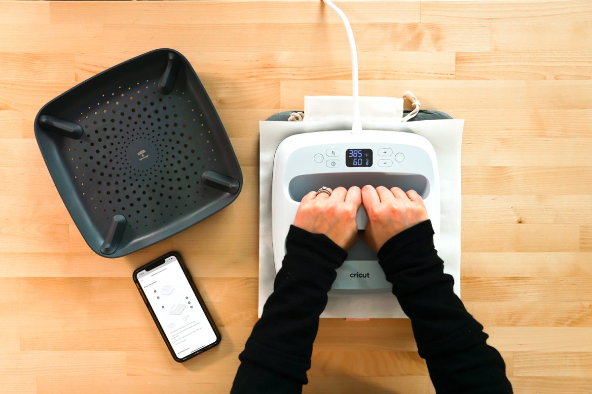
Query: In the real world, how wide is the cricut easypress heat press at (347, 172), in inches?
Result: 9.0 inches
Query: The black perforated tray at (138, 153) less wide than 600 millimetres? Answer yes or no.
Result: Yes
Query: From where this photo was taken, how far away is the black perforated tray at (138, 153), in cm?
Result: 68.6 centimetres
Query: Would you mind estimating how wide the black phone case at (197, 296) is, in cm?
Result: 7.9 centimetres
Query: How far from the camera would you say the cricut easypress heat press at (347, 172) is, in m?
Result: 0.640 metres
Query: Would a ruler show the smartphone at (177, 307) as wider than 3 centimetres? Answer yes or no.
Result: Yes
